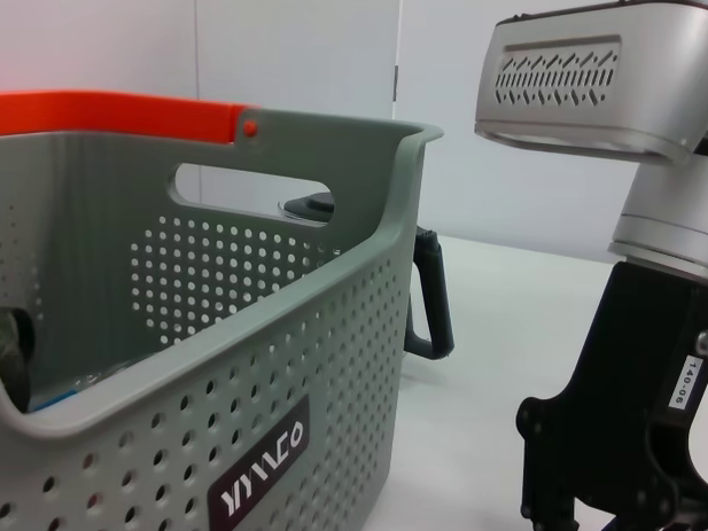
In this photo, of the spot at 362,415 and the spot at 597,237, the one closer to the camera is the spot at 362,415.
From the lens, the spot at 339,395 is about 27 centimeters away.
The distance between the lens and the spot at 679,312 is 24 centimeters.
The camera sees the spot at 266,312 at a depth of 19 centimeters.
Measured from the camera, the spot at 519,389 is 51 centimeters away.
